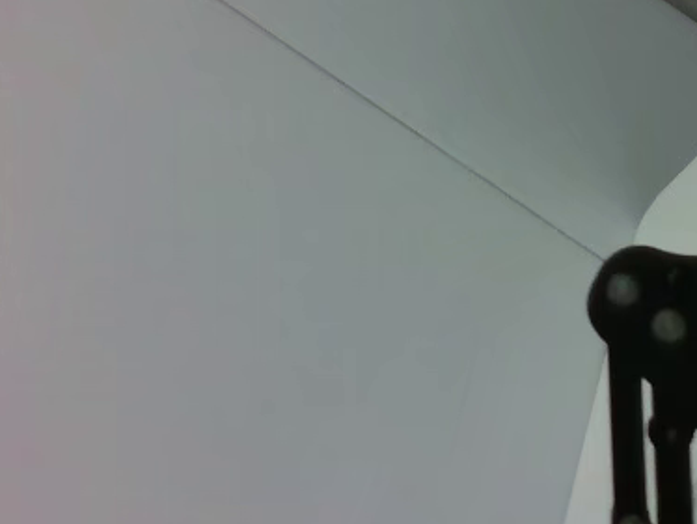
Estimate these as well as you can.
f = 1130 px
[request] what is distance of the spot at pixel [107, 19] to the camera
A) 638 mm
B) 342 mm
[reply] A)
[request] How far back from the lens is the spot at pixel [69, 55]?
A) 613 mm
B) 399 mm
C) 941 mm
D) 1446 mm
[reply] A)
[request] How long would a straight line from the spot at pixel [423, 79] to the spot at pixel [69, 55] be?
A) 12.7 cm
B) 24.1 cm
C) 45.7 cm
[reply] B)
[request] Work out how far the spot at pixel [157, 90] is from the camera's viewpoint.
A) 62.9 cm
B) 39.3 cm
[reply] A)
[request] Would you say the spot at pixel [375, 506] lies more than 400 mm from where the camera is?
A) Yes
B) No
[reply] A)
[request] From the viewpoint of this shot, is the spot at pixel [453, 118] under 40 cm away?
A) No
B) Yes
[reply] A)
